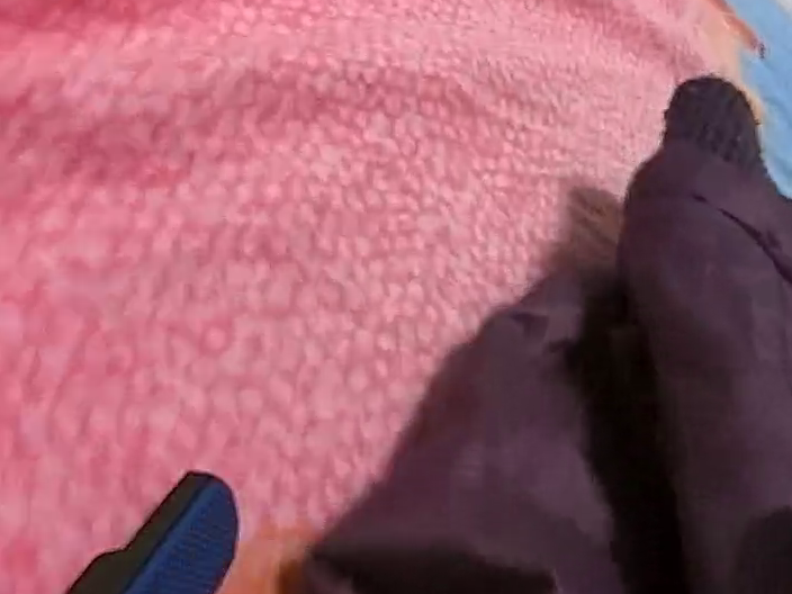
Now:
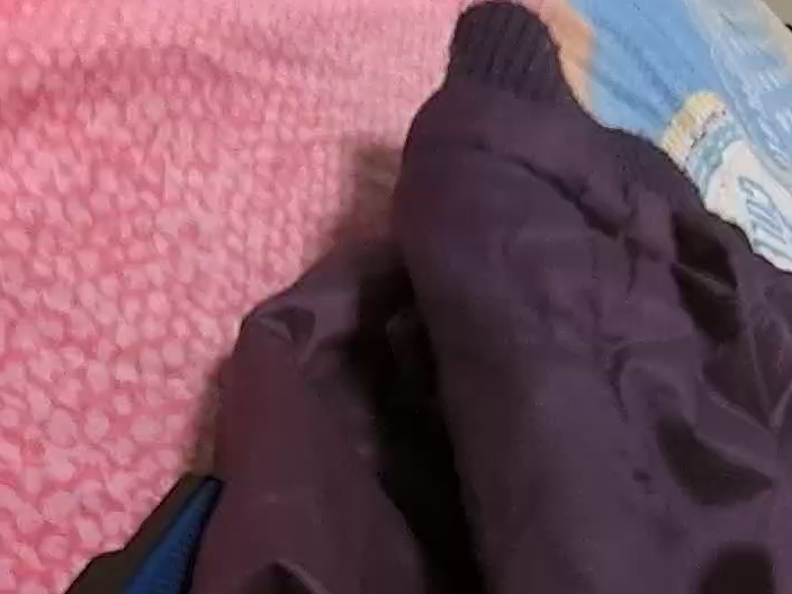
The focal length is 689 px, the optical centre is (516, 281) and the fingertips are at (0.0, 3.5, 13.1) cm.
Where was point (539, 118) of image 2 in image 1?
[743, 182]
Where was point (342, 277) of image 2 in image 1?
[569, 293]
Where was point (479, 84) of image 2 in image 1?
[695, 148]
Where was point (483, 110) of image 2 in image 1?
[698, 169]
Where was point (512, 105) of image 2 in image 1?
[722, 168]
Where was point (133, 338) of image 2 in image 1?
[395, 314]
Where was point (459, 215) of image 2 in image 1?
[681, 250]
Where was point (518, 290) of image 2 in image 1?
[727, 314]
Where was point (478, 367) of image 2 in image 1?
[692, 369]
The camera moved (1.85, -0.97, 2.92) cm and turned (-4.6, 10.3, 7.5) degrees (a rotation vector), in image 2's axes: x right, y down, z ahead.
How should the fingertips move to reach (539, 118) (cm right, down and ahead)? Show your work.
Same point in image 1: (743, 182)
Lens distortion: too large to triangulate
Depth by eye ≈ 17.0 cm
Right of the camera = (x − centre x) × depth ÷ focal length = (539 − 516) × 17.0 ÷ 689 = 0.6 cm
Down from the camera = (y − centre y) × depth ÷ focal length = (118 − 281) × 17.0 ÷ 689 = -4.0 cm
Offset = (right, down, depth) − fingertips = (0.6, -4.0, 17.0) − (0.0, 3.5, 13.1) = (0.6, -7.5, 3.9) cm
If I closed now, would that point be between the fingertips? no
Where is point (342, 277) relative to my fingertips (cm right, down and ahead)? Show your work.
Same point in image 1: (569, 293)
Lens distortion: small
Corrected for the turn = (569, 293) rotated by (4.6, -10.3, -7.5) degrees = (443, 239)
Shift in x = 443 − 342 = 101 px
Pixels from centre = 443 − 516 = -73 px
Depth = (focal length × move right − pixels from centre × move ahead) ÷ shift = (689 × 1.85 − (-73) × 2.92) ÷ 101 = (1274.65 − (-213.16)) ÷ 101 = 1487.81 ÷ 101 = 14.7 cm
Right of the camera = (x − centre x) × depth ÷ focal length = (342 − 516) × 14.7 ÷ 689 = -3.7 cm
Down from the camera = (y − centre y) × depth ÷ focal length = (277 − 281) × 14.7 ÷ 689 = -0.1 cm
Offset = (right, down, depth) − fingertips = (-3.7, -0.1, 14.7) − (0.0, 3.5, 13.1) = (-3.7, -3.6, 1.6) cm
If I closed now, would that point be between the fingertips? no
